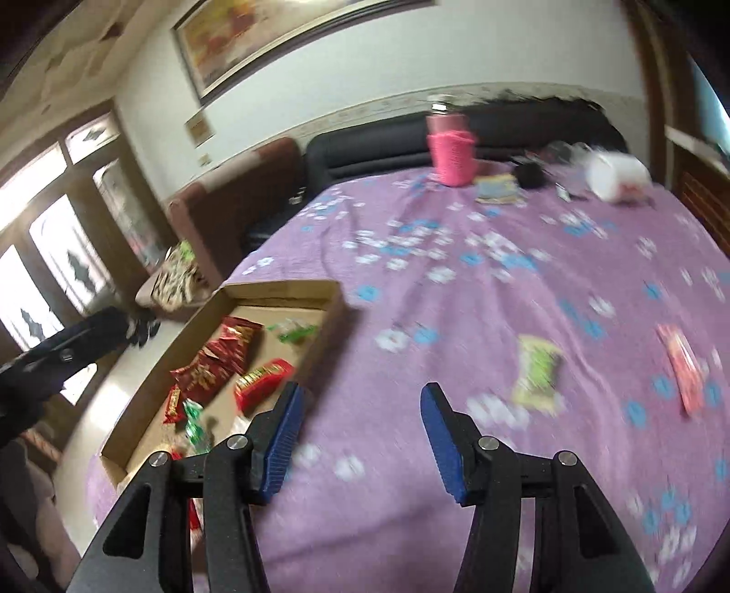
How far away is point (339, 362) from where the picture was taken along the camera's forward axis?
10.18 inches

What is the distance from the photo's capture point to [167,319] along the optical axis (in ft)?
7.550

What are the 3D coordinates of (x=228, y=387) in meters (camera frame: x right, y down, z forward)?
(-0.141, 0.078, 0.270)

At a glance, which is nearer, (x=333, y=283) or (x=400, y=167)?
(x=333, y=283)

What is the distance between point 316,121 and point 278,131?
0.330 m

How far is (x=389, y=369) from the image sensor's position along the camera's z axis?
0.773 ft

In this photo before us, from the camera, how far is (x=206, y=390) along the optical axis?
25.5cm

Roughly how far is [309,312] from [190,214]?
1.160 meters

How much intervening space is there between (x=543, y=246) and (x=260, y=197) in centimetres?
153.1

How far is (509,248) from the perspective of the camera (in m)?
0.284

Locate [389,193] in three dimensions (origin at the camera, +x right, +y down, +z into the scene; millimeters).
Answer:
(61, -253, 544)

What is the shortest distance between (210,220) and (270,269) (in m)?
1.050

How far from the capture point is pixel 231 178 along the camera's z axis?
124.5cm

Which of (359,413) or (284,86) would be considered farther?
(284,86)

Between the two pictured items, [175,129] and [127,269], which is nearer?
[175,129]

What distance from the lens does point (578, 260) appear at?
251 mm

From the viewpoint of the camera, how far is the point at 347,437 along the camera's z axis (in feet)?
0.656
